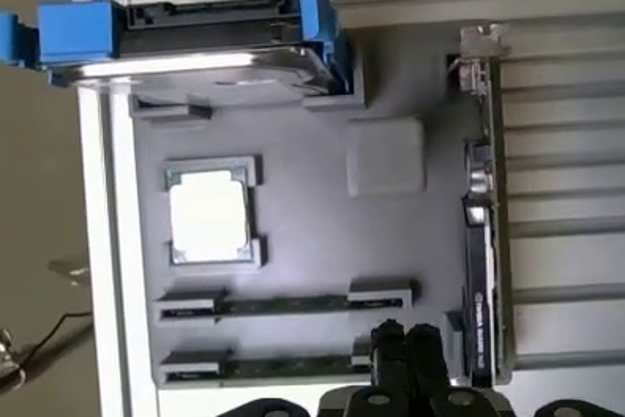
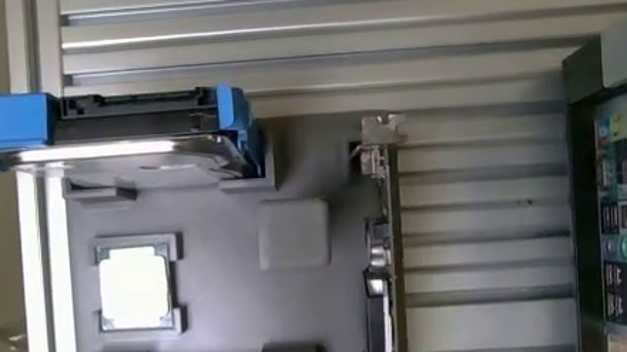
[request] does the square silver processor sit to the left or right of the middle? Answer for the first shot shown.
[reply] left
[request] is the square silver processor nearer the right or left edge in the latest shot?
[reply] left
